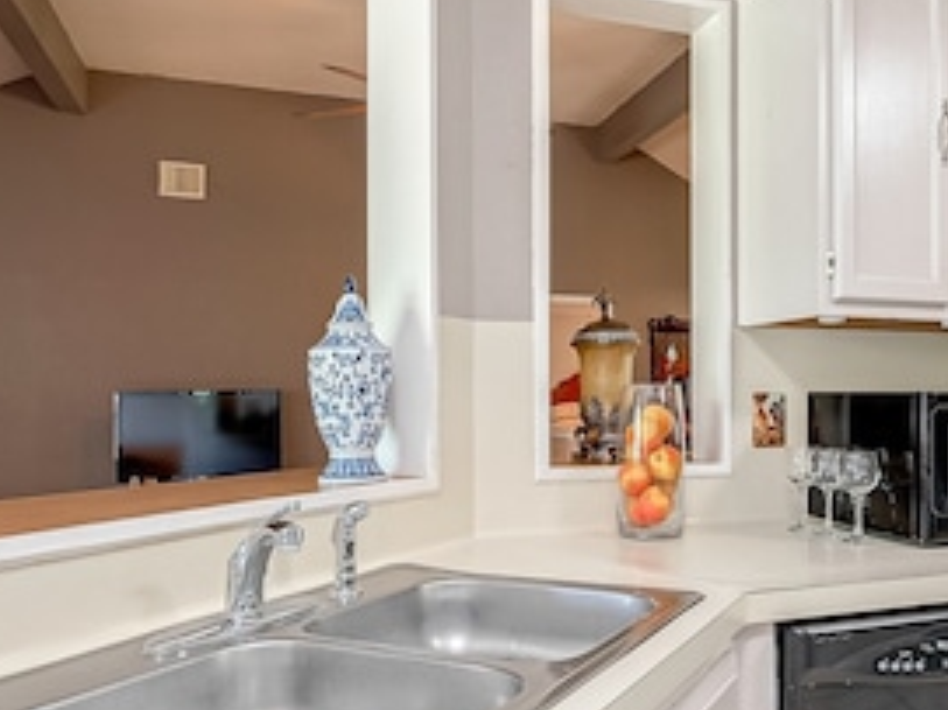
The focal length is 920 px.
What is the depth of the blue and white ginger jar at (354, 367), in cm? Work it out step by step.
Endpoints: (350, 274), (348, 484)
Real size: about 37.3 cm
Apparent size = sqrt((350 - 348)^2 + (484 - 274)^2) = 210 px
Distance from the camera = focal length * real size / apparent size = 920 * 37.3 / 210 = 163.4 cm
